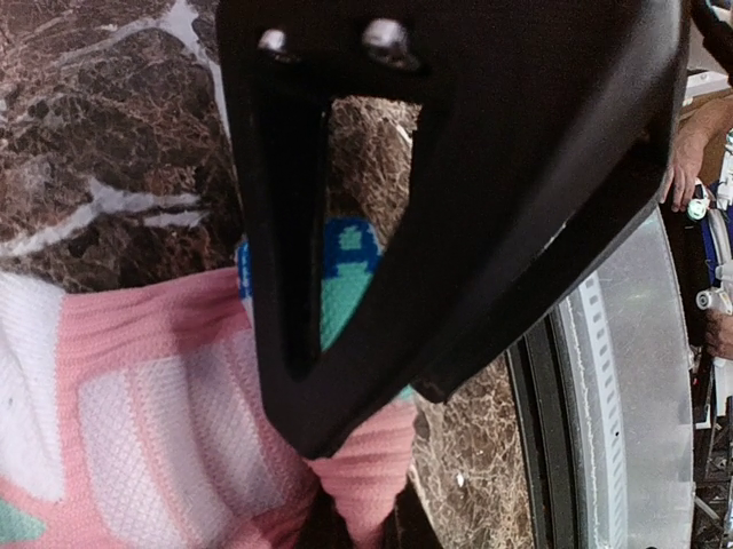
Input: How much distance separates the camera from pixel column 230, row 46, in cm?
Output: About 5.1 centimetres
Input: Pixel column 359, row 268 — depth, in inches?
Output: About 2.9 inches
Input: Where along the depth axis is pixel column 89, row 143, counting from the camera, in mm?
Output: About 80 millimetres
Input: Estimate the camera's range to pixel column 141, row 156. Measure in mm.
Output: About 88 millimetres
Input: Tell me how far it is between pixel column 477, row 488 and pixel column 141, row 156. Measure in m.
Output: About 0.156 metres
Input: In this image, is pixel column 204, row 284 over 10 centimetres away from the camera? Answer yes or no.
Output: No
